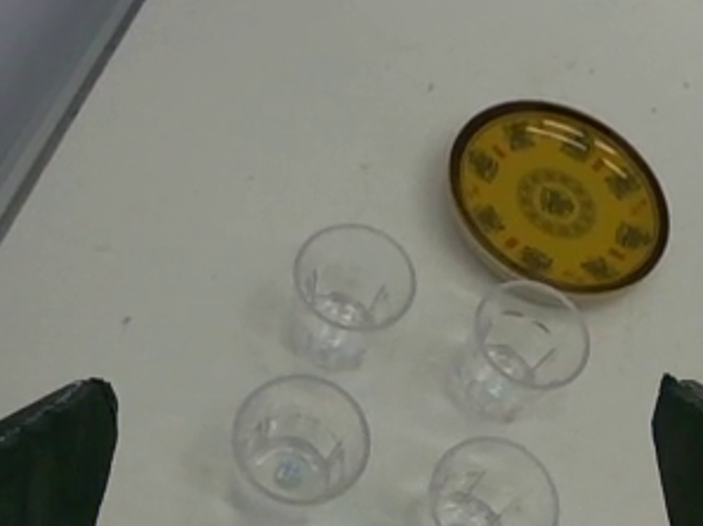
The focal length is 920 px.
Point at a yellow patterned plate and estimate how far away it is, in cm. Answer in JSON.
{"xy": [562, 208], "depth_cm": 59.9}
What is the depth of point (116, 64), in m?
0.59
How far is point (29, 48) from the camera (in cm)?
56.1
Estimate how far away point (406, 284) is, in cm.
55.8
